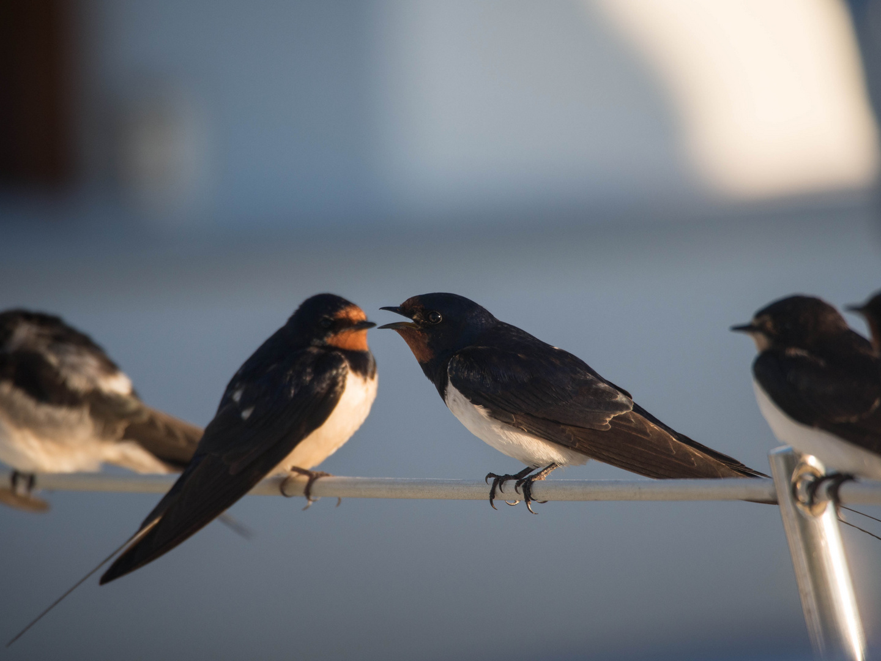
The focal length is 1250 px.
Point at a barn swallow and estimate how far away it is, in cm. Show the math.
Position in the image: (541, 399)
Opposite edges: (385, 309), (752, 476)
Size in the image = sqrt((752 - 385)^2 + (476 - 309)^2) = 403 px
Actual size: about 14.3 cm
Depth = focal length * actual size / size in the image = 1250 * 14.3 / 403 = 44.4 cm
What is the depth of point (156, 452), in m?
0.600
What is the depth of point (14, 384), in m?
0.615
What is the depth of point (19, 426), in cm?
61.8
